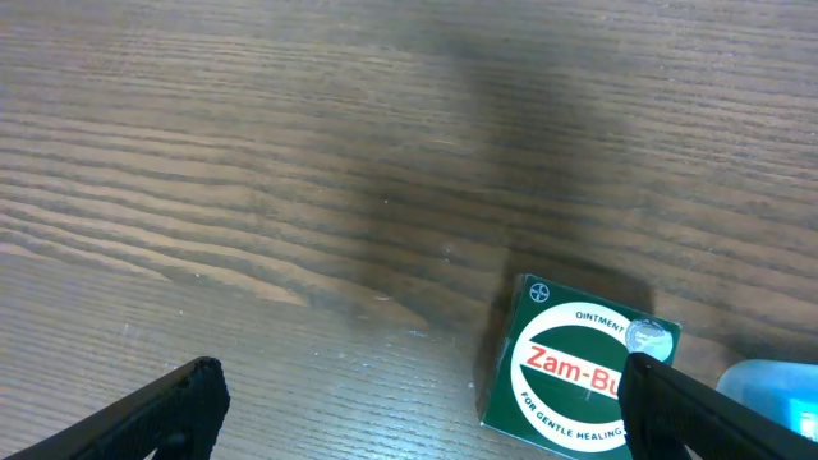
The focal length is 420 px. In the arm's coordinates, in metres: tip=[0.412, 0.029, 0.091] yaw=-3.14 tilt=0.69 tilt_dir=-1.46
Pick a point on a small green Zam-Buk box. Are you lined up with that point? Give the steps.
Small green Zam-Buk box: at (575, 332)
Spot straight below the gripper: (427, 353)
Offset right in the image: about 0.060 m
Offset up in the image: about 0.011 m
Image right, in the arm's axes = (cos(yaw), sin(yaw)) = (cos(-3.14), sin(-3.14)) = (-1.000, -0.002)
Image up, in the arm's axes = (-sin(yaw), cos(yaw)) = (0.002, -1.000)
Move = offset right * image right + offset up * image up = 0.060 * (-1.000, -0.002) + 0.011 * (0.002, -1.000) = (-0.060, -0.011) m
New position = tip + move = (0.412, 0.029) + (-0.060, -0.011) = (0.352, 0.018) m
Length of the move = sqrt((-0.060)^2 + (-0.011)^2) = 0.061 m
Lined up (within 0.02 m)? 0.061 >= 0.02, so no
